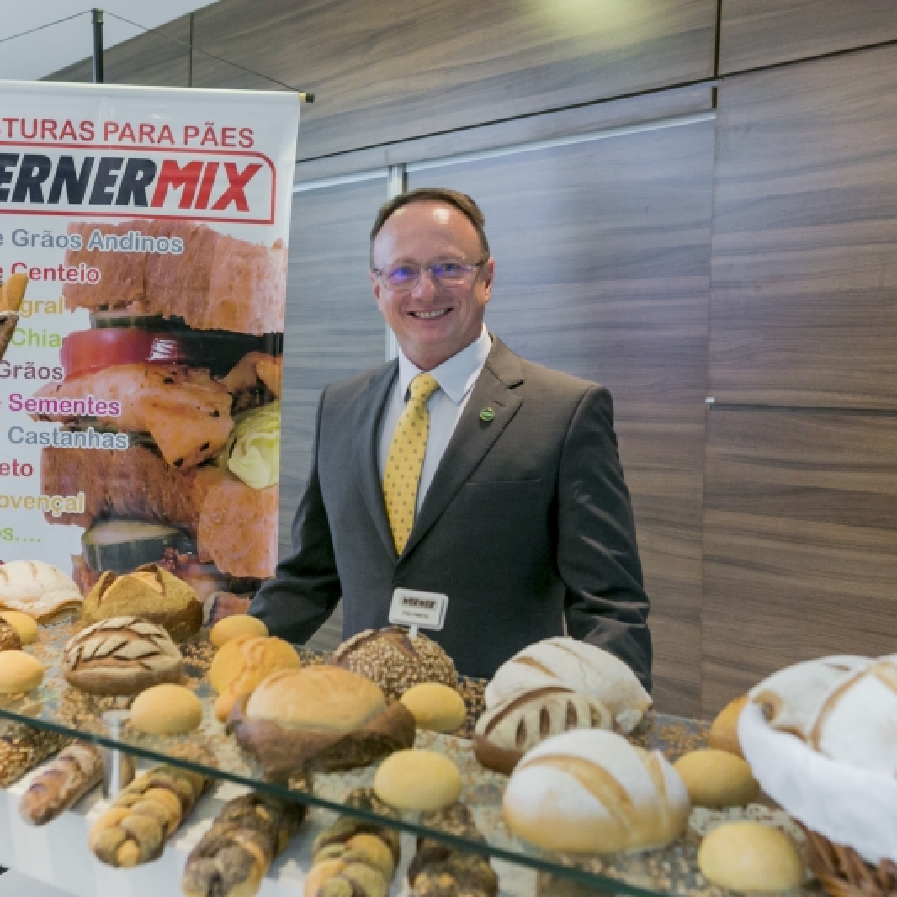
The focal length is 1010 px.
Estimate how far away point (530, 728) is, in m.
0.797
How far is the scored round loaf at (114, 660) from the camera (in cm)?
97.4
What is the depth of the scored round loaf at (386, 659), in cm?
98.3
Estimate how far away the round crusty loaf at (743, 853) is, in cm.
65.1
